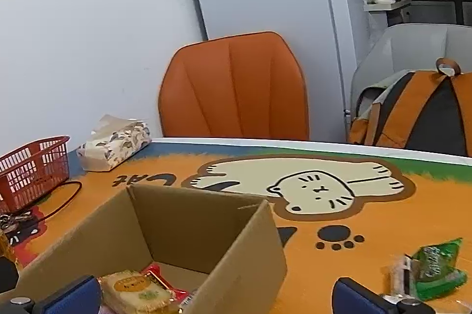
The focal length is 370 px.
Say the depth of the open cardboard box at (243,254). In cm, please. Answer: 24.4 cm
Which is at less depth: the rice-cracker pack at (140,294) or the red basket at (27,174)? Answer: the rice-cracker pack
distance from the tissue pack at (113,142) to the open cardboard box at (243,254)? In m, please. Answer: 0.525 m
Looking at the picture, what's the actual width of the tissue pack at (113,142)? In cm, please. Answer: 9.4 cm
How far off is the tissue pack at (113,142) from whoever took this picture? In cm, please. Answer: 70.1 cm
